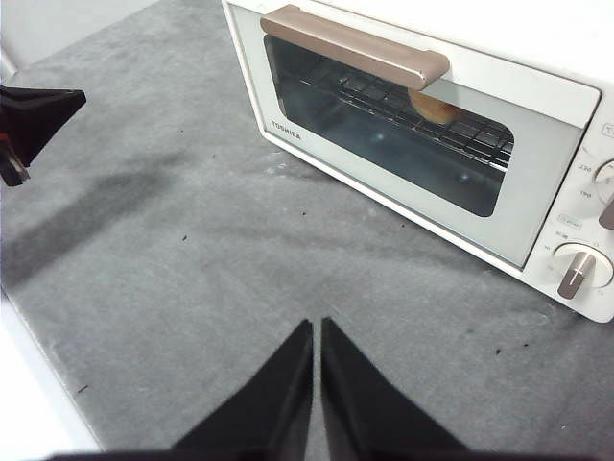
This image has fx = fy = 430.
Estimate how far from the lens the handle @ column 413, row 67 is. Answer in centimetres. approx. 24.7 centimetres
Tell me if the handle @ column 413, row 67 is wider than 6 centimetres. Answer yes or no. no
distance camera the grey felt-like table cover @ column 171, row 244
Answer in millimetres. approx. 439 millimetres
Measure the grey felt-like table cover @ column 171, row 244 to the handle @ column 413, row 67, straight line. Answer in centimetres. approx. 29.8 centimetres
